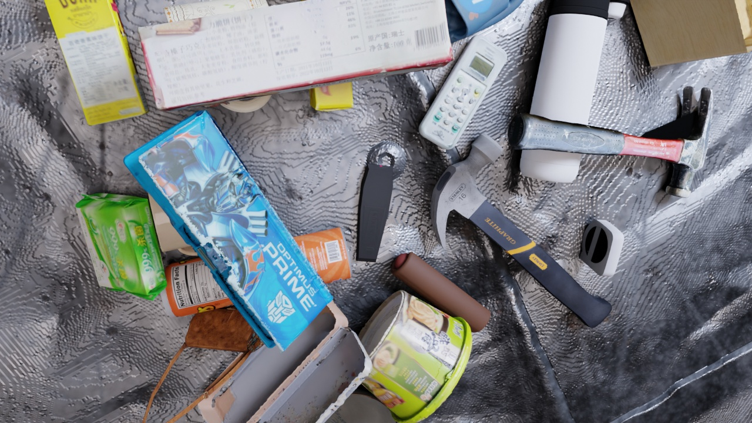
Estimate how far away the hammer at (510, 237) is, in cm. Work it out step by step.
Opposite edges: (473, 141), (600, 323)
Real size across the view ≈ 29.0 cm
Apparent size = √((600 − 473)² + (323 − 141)²) = 222 px
Focal length ≈ 540 px
Distance = focal length × real size / apparent size = 540 × 29.0 / 222 = 70.5 cm
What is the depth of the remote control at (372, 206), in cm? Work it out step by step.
Opposite edges: (380, 165), (365, 261)
Real size across the view ≈ 12.1 cm
Apparent size = √((380 − 365)² + (261 − 165)²) = 97 px
Distance = focal length × real size / apparent size = 540 × 12.1 / 97 = 67.4 cm
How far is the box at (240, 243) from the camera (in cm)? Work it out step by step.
Opposite edges: (162, 133), (308, 326)
Real size across the view ≈ 24.2 cm
Apparent size = √((308 − 162)² + (326 − 133)²) = 242 px
Distance = focal length × real size / apparent size = 540 × 24.2 / 242 = 54.0 cm
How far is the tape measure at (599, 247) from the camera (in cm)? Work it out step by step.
Opposite edges: (609, 221), (594, 271)
Real size across the view ≈ 6.8 cm
Apparent size = √((609 − 594)² + (271 − 221)²) = 52 px
Distance = focal length × real size / apparent size = 540 × 6.8 / 52 = 70.6 cm
